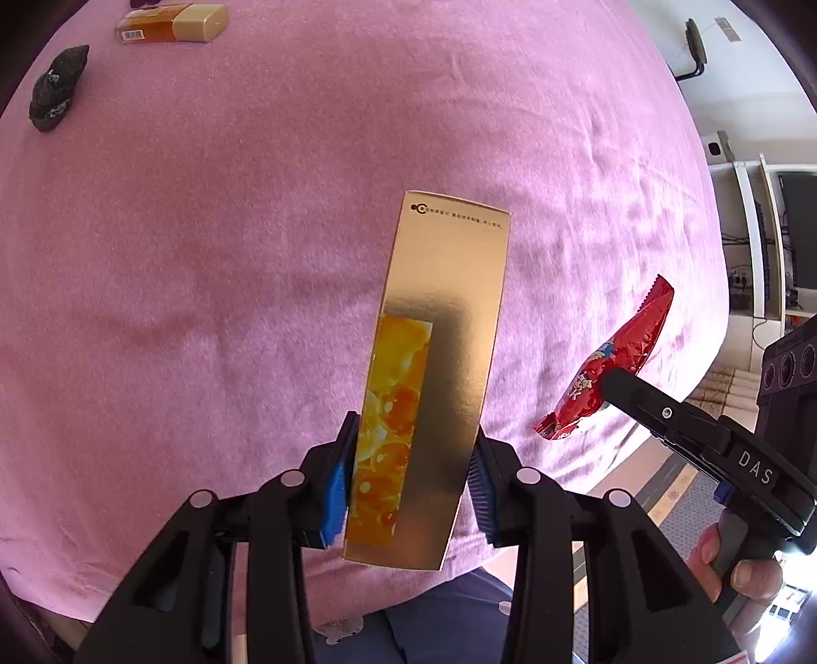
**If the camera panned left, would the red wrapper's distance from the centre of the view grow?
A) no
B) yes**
B) yes

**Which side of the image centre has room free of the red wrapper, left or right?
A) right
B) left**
B) left

